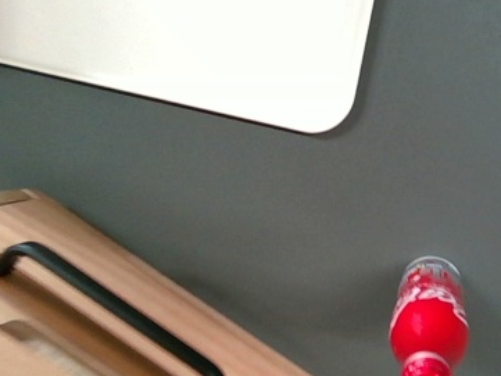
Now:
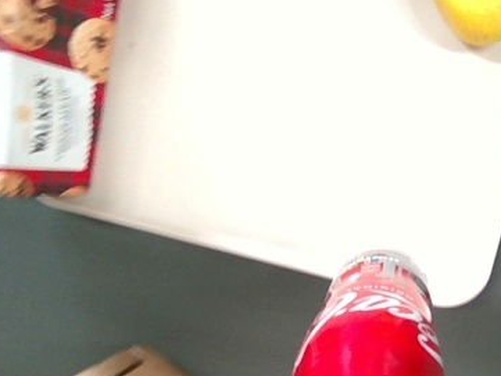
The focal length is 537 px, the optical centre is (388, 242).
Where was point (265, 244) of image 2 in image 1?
[143, 82]
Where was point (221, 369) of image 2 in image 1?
[110, 209]
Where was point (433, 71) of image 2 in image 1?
out of view
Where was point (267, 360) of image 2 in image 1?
[153, 197]
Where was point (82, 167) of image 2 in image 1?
out of view
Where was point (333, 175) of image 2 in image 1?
[203, 9]
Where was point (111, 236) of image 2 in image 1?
out of view
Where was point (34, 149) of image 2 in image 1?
out of view
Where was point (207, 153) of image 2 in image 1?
out of view
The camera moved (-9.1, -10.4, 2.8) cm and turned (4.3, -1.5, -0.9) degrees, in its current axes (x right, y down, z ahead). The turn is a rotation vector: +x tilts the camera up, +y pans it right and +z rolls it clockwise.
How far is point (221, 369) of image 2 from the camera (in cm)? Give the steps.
In image 1: (110, 209)
Lens distortion: small
Without the rotation = (110, 209) rotated by (-4.3, 1.5, 0.9) degrees = (128, 245)
Parallax in y = 245 - 369 = -124 px
Pixels from centre = 245 - 242 = 3 px
Depth = (focal length × move down - pixels from centre × move ahead) / parallax = (537 × (-10.4) - 3 × 2.8) / (-124) = (-5584.8 - 8.4) / (-124) = -5593.2 / (-124) = 45.1 cm
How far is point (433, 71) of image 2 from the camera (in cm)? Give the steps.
In image 1: out of view, so can't triangulate
Depth ≈ 39.3 cm
